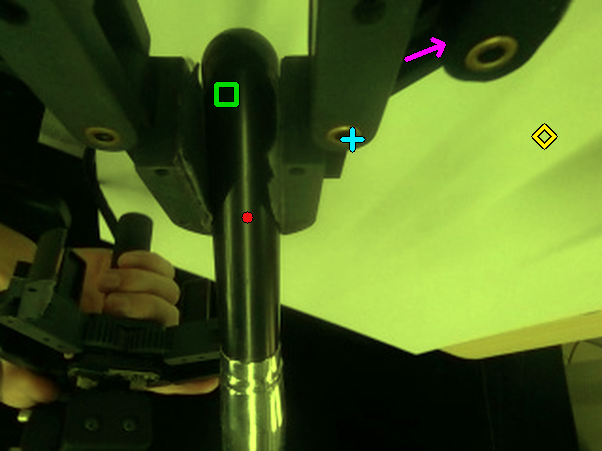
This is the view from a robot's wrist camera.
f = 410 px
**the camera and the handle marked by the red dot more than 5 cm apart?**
Yes

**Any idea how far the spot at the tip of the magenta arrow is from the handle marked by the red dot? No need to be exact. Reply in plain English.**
Going straight from the spot at the tip of the magenta arrow to the handle marked by the red dot covers 6 cm.

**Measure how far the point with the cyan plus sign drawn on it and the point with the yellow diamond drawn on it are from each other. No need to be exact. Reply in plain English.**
Taking depth into account, the point with the cyan plus sign drawn on it and the point with the yellow diamond drawn on it are 23 cm apart.

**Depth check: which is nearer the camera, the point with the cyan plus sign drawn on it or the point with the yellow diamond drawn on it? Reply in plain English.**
Of the point with the cyan plus sign drawn on it and the point with the yellow diamond drawn on it, the lower depth value goes to the point with the cyan plus sign drawn on it.

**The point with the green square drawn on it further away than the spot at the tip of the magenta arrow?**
Yes

